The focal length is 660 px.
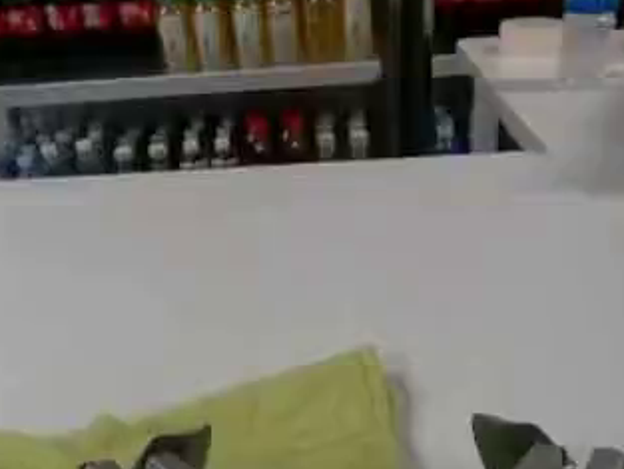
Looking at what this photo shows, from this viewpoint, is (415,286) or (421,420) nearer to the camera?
(421,420)

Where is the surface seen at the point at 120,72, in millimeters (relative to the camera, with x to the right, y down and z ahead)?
(-382, -319, 1365)

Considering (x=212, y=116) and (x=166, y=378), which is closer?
(x=166, y=378)

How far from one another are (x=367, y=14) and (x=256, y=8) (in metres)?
0.217

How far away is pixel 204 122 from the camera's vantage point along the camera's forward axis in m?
1.552

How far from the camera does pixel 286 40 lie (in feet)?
4.407

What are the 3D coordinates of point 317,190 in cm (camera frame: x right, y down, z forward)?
(0.6, -3.9, 61.3)

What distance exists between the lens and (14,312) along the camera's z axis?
458mm

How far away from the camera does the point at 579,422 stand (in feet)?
1.055

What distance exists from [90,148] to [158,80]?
0.739 ft

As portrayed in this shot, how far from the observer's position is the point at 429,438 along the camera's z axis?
1.047 feet

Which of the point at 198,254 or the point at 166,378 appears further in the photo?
the point at 198,254

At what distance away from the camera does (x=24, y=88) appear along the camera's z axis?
1359 millimetres

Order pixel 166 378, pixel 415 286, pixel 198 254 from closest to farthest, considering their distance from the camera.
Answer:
pixel 166 378
pixel 415 286
pixel 198 254

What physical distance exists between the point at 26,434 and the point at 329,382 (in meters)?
0.163

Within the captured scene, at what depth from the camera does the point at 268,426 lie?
334 millimetres

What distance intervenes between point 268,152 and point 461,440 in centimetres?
114.1

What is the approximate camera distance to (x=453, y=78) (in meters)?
1.516

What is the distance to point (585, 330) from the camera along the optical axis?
393mm

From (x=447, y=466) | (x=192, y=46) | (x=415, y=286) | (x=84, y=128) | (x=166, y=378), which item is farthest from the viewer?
(x=84, y=128)

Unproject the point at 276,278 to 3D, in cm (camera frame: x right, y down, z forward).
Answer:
(-2.6, 3.2, 47.6)

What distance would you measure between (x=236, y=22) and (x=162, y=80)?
0.184m

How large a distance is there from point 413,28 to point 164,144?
57.9 cm
